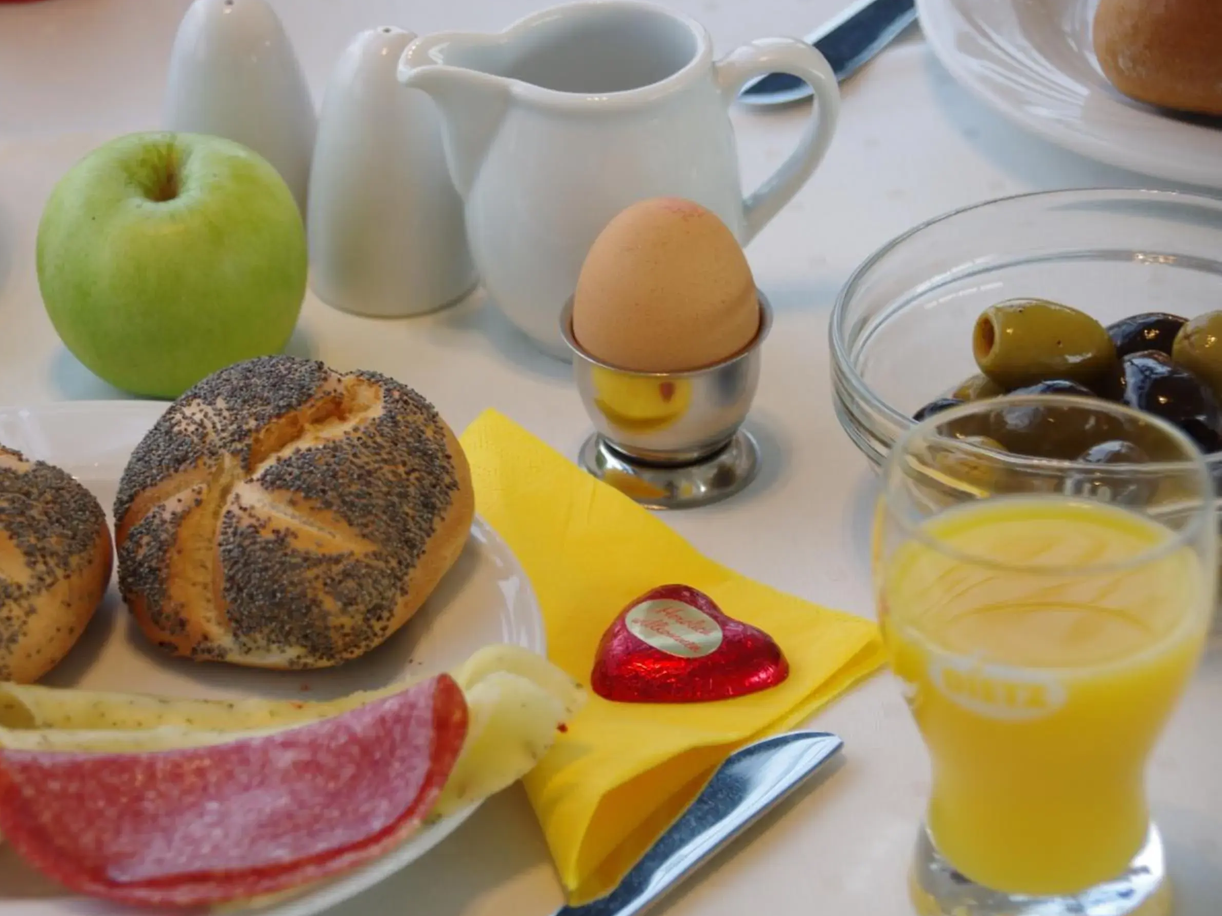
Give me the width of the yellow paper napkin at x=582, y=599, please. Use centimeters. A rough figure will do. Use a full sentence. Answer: Edge to edge, the yellow paper napkin at x=582, y=599 spans 10cm.
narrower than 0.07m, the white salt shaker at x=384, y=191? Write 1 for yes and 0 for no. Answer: 1
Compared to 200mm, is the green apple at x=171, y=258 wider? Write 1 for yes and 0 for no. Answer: 0
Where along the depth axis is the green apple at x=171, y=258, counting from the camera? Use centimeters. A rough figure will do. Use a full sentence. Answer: Looking through the camera, the green apple at x=171, y=258 is about 63cm away.
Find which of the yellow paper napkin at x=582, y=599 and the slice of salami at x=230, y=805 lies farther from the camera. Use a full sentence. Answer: Of the yellow paper napkin at x=582, y=599 and the slice of salami at x=230, y=805, the more distant from the viewpoint is the yellow paper napkin.
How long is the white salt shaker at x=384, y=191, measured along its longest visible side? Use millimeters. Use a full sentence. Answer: Judging from the image, the white salt shaker at x=384, y=191 is about 86mm long.
